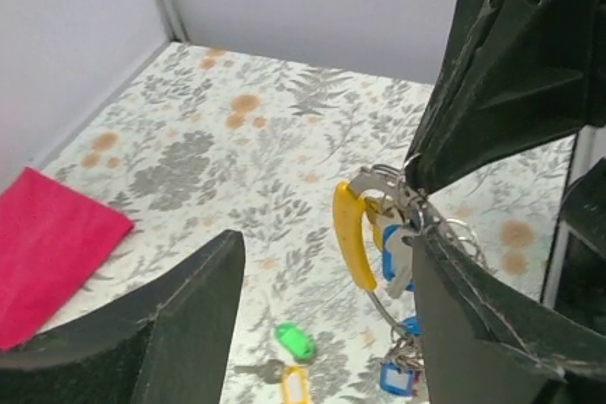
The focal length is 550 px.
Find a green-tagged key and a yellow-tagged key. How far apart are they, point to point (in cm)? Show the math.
Green-tagged key: pixel (296, 342), depth ≈ 56.4 cm
Yellow-tagged key: pixel (296, 396), depth ≈ 53.0 cm
Difference in the image plane ≈ 4.2 cm
Depth difference = 56.4 - 53.0 = 3.4 cm
Total distance = √(difference in the image plane² + depth difference²) = √(4.2² + 3.4²) = 5.4 cm
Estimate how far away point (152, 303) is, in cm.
9.1
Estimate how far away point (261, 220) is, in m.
0.69
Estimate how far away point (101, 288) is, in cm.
64.4
